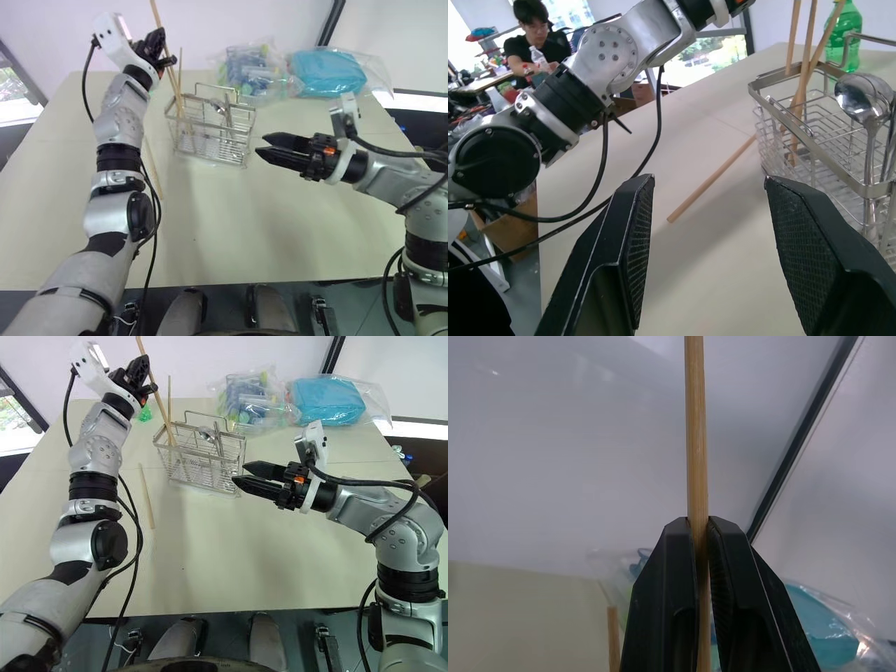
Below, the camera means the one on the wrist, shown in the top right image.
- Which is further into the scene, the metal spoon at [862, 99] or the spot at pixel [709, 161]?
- The spot at pixel [709, 161], it's more distant.
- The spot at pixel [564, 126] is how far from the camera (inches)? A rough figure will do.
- 10 inches.
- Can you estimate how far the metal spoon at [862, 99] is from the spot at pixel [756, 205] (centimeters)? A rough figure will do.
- ~18 centimeters
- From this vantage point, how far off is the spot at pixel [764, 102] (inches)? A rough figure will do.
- 11 inches.
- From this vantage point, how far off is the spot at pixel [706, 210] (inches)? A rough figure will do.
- It's about 15 inches away.
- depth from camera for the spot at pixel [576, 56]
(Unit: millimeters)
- I'd say 248 millimeters.
